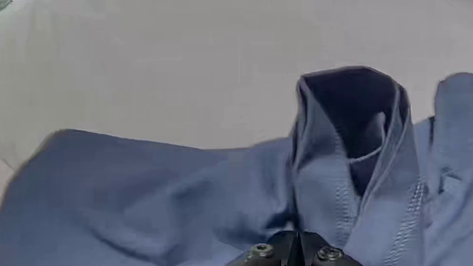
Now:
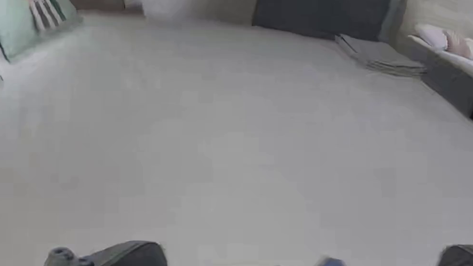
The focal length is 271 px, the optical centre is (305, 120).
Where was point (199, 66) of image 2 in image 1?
out of view
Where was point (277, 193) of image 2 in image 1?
[326, 37]
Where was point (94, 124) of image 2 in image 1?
[110, 4]
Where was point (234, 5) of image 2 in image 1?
out of view
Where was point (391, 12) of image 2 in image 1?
out of view
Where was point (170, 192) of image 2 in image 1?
[192, 37]
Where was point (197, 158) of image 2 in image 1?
[226, 12]
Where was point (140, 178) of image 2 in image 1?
[157, 30]
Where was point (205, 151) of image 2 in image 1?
[235, 7]
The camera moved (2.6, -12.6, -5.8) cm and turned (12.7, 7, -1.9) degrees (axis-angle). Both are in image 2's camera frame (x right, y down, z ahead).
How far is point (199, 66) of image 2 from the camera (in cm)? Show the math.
Match in image 1: out of view, so can't triangulate
Estimated depth ~ 67.7 cm
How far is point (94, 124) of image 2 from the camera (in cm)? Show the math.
Match in image 1: (110, 4)
Lens distortion: too large to triangulate
Estimated depth ~ 37.5 cm
